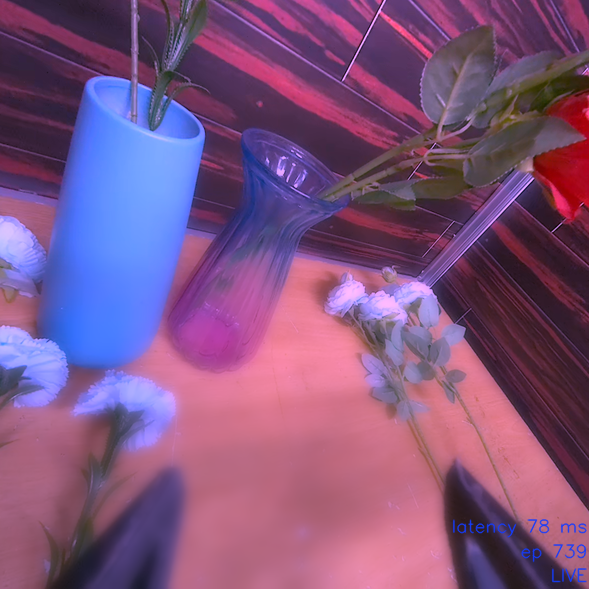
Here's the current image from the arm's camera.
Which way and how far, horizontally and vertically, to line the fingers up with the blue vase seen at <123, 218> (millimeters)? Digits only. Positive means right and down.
-120, -26
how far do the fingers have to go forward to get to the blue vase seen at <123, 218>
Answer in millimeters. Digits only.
158
